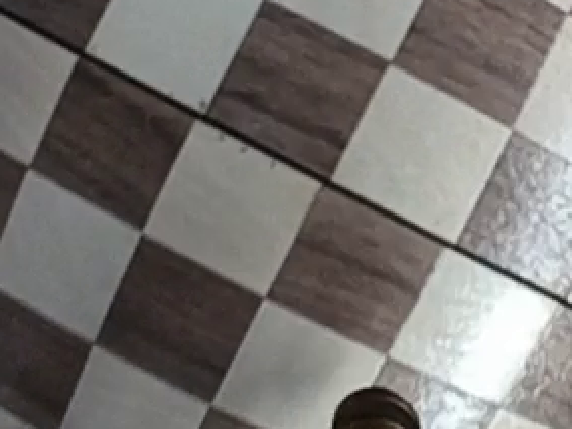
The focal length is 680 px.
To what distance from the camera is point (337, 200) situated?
14.5cm

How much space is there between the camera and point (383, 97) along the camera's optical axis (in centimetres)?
14.2

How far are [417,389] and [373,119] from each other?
0.062 m

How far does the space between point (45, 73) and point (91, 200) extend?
0.030 meters

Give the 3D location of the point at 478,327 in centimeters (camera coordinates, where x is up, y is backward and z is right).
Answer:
(-2.6, -14.8, 4.3)

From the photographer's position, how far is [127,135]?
14.6 centimetres

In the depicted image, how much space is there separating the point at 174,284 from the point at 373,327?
1.78 inches

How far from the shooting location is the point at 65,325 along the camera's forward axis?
6.03 inches

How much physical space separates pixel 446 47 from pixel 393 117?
1.9 centimetres

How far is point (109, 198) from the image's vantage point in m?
0.148

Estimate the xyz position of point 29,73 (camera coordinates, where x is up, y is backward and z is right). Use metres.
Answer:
(0.031, -0.145, -0.059)

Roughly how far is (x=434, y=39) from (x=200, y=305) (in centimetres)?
7.8

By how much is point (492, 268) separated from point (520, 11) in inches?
2.28

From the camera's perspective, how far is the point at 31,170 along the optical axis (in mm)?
148

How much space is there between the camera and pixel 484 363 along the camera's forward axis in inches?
5.86

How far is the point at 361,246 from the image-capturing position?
146mm

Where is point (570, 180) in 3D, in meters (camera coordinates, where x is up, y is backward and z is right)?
(0.007, -0.142, 0.063)

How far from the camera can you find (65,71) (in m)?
0.144
